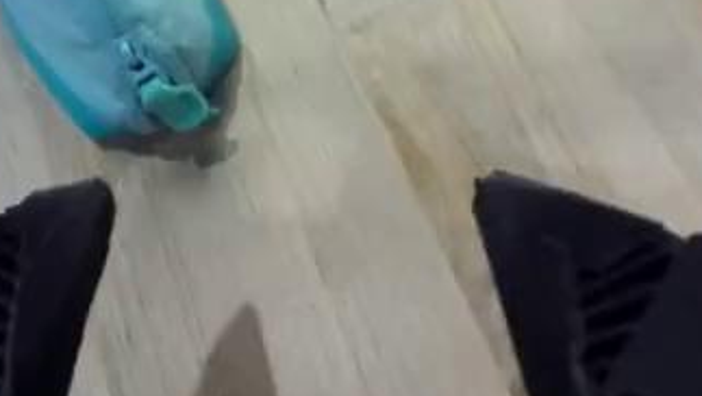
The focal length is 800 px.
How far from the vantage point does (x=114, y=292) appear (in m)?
0.309

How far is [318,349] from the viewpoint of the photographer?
0.295 meters

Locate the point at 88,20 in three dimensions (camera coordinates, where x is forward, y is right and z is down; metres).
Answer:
(0.269, -0.092, -0.062)

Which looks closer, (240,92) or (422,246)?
(422,246)

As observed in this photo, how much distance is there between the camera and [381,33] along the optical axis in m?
0.331

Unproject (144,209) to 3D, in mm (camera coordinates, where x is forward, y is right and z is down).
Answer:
(318, -84, 5)

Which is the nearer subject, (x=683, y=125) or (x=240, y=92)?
(x=683, y=125)

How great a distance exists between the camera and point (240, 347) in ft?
0.977

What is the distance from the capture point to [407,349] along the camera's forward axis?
29.1 cm

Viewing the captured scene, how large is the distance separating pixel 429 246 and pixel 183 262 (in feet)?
0.312

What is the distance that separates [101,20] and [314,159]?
99mm

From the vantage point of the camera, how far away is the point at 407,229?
30.5cm

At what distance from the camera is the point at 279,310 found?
0.300 meters

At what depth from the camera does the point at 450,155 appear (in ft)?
1.023

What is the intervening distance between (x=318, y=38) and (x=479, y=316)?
0.132 metres

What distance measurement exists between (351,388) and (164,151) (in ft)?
0.400

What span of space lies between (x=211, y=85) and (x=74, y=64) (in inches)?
2.24

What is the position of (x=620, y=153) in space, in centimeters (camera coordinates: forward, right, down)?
(30.5, 10.0, -1.7)

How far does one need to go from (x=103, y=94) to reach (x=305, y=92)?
0.082m

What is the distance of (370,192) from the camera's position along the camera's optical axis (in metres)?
0.311

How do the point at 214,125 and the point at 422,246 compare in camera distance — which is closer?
the point at 422,246
